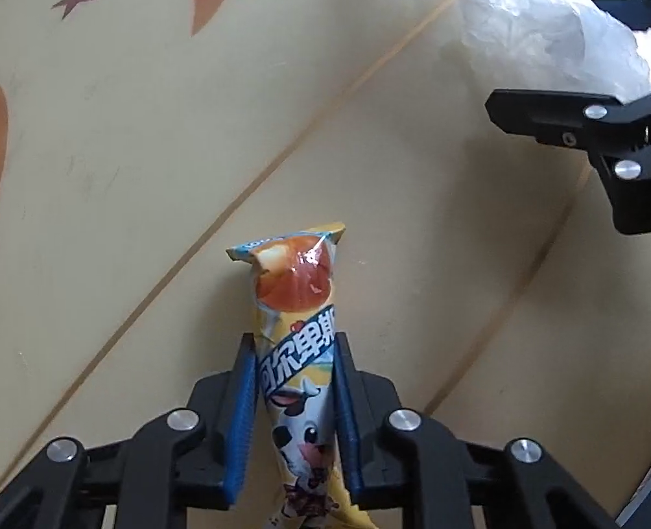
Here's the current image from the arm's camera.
the surface at 74,100 camera distance:
6 in
lens-to-surface at 23,321 distance:
5 in
measured depth of the surface at 158,20:
6 in
point-to-point distance the surface at 158,20–the surface at 344,11:
4 in
